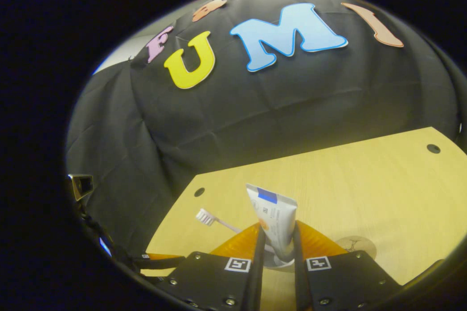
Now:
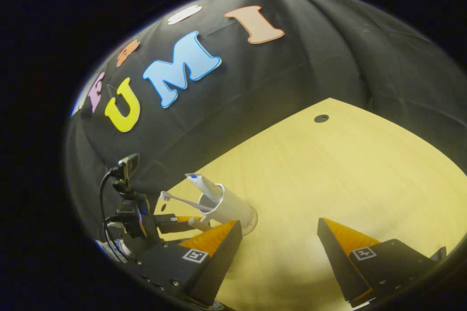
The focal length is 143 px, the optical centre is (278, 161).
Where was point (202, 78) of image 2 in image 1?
[318, 52]
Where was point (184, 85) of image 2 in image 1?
[289, 52]
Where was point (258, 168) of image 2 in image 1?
[378, 188]
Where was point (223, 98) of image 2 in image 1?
[337, 85]
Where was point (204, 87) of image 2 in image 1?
[316, 63]
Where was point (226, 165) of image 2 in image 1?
[320, 168]
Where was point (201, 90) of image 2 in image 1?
[311, 65]
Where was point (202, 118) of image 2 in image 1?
[302, 99]
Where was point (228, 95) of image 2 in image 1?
[345, 84]
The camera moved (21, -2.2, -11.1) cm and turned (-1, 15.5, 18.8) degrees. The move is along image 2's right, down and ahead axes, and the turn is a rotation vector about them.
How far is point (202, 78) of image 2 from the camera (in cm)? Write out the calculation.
Match in image 1: (318, 52)
Lens distortion: too large to triangulate
Estimated depth: about 41.9 cm
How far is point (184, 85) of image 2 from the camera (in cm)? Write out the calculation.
Match in image 1: (289, 52)
Lens distortion: too large to triangulate
Estimated depth: about 41.7 cm
